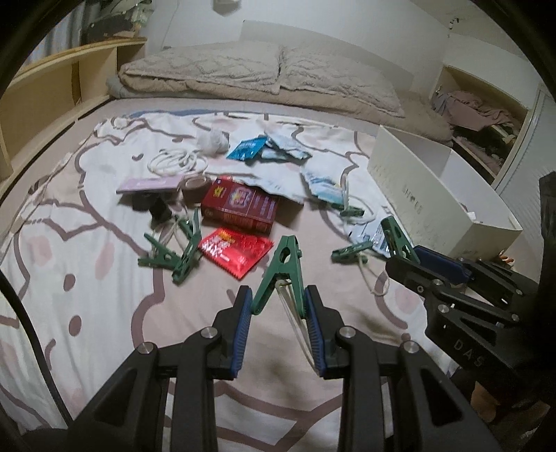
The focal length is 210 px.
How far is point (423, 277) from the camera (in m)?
0.118
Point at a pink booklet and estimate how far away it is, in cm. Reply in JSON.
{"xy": [149, 184], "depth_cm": 25.7}
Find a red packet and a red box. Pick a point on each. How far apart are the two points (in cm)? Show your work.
Red packet: pixel (235, 250), depth ~ 22.4 cm
Red box: pixel (240, 205), depth ~ 24.6 cm
Offset in the image plane ~ 5.2 cm
Depth offset = 24.6 - 22.4 = 2.2 cm
Straight-line distance = sqrt(offset in the image plane**2 + depth offset**2) = sqrt(5.2**2 + 2.2**2) = 5.6 cm
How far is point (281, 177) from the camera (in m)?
0.349
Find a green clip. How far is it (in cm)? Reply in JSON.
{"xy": [283, 268], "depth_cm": 12.1}
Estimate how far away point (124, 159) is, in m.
0.315
